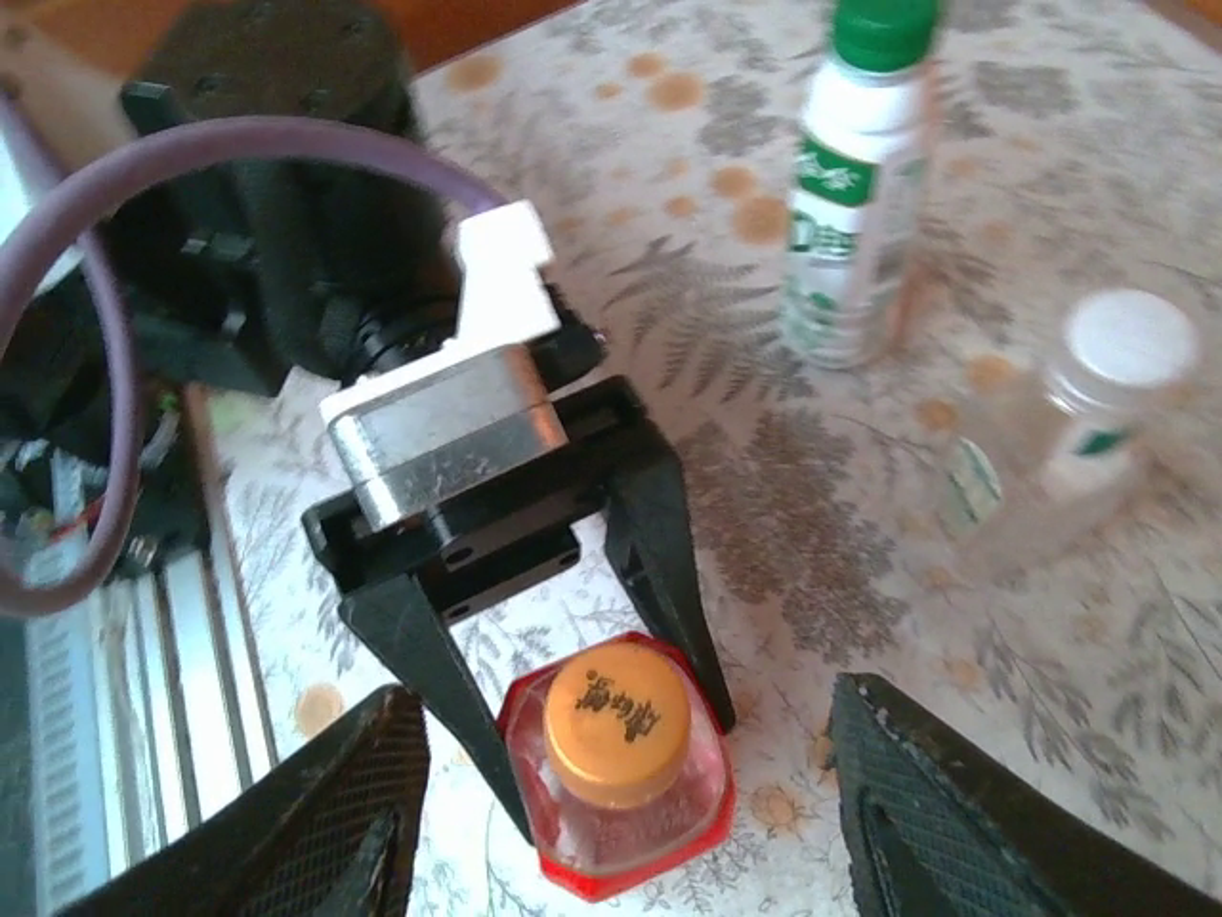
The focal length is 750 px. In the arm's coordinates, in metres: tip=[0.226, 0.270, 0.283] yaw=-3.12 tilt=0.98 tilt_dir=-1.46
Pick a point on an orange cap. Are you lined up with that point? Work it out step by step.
Orange cap: at (615, 723)
Spot straight below the gripper: (668, 766)
Gap right in the picture ~ -0.010 m
Gap up in the picture ~ 0.008 m
Picture right, in the arm's axes = (cos(yaw), sin(yaw)) = (cos(-3.12), sin(-3.12)) = (-1.000, -0.022)
Picture up, in the arm's axes = (-sin(yaw), cos(yaw)) = (0.022, -1.000)
Move = gap right * picture right + gap up * picture up = -0.010 * (-1.000, -0.022) + 0.008 * (0.022, -1.000) = (0.010, -0.008) m
Goal = tip + move = (0.226, 0.270) + (0.010, -0.008) = (0.236, 0.262) m
Distance to move = sqrt(0.010**2 + (-0.008)**2) = 0.013 m
Lined up (within 0.02 m)? 0.013 < 0.02, so yes
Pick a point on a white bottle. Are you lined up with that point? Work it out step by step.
White bottle: at (850, 230)
Spot straight below the gripper: (668, 766)
Gap right in the picture ~ 0.083 m
Gap up in the picture ~ 0.231 m
Picture right, in the arm's axes = (cos(yaw), sin(yaw)) = (cos(-3.12), sin(-3.12)) = (-1.000, -0.022)
Picture up, in the arm's axes = (-sin(yaw), cos(yaw)) = (0.022, -1.000)
Move = gap right * picture right + gap up * picture up = 0.083 * (-1.000, -0.022) + 0.231 * (0.022, -1.000) = (-0.078, -0.233) m
Goal = tip + move = (0.226, 0.270) + (-0.078, -0.233) = (0.148, 0.037) m
Distance to move = sqrt((-0.078)**2 + (-0.233)**2) = 0.246 m
Lined up (within 0.02 m)? 0.246 >= 0.02, so no
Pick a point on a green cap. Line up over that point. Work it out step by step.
Green cap: at (883, 29)
Spot straight below the gripper: (668, 766)
Gap right in the picture ~ 0.086 m
Gap up in the picture ~ 0.241 m
Picture right, in the arm's axes = (cos(yaw), sin(yaw)) = (cos(-3.12), sin(-3.12)) = (-1.000, -0.022)
Picture up, in the arm's axes = (-sin(yaw), cos(yaw)) = (0.022, -1.000)
Move = gap right * picture right + gap up * picture up = 0.086 * (-1.000, -0.022) + 0.241 * (0.022, -1.000) = (-0.081, -0.243) m
Goal = tip + move = (0.226, 0.270) + (-0.081, -0.243) = (0.145, 0.027) m
Distance to move = sqrt((-0.081)**2 + (-0.243)**2) = 0.256 m
Lined up before the move (within 0.02 m)? 0.256 >= 0.02, so no
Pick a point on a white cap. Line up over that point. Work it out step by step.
White cap: at (1127, 341)
Spot straight below the gripper: (668, 766)
Gap right in the picture ~ 0.146 m
Gap up in the picture ~ 0.126 m
Picture right, in the arm's axes = (cos(yaw), sin(yaw)) = (cos(-3.12), sin(-3.12)) = (-1.000, -0.022)
Picture up, in the arm's axes = (-sin(yaw), cos(yaw)) = (0.022, -1.000)
Move = gap right * picture right + gap up * picture up = 0.146 * (-1.000, -0.022) + 0.126 * (0.022, -1.000) = (-0.143, -0.129) m
Goal = tip + move = (0.226, 0.270) + (-0.143, -0.129) = (0.083, 0.141) m
Distance to move = sqrt((-0.143)**2 + (-0.129)**2) = 0.193 m
Lined up before the move (within 0.02 m)? 0.193 >= 0.02, so no
